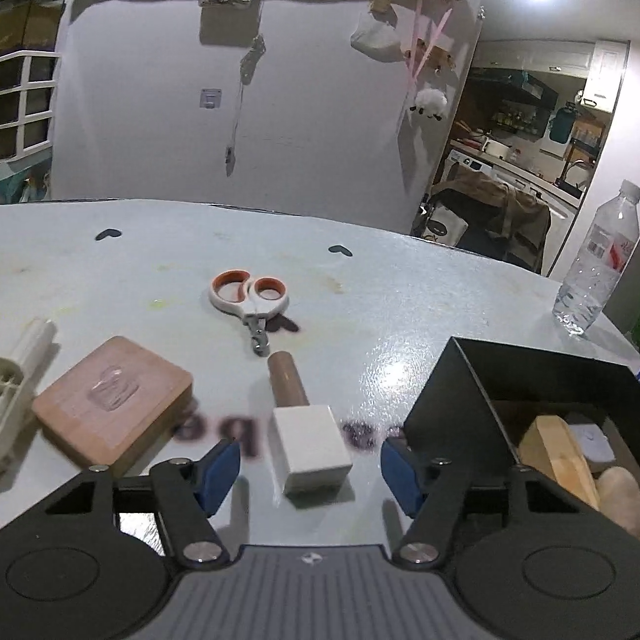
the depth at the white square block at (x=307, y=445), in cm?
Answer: 16.9 centimeters.
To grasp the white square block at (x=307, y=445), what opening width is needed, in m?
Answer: 0.036 meters.
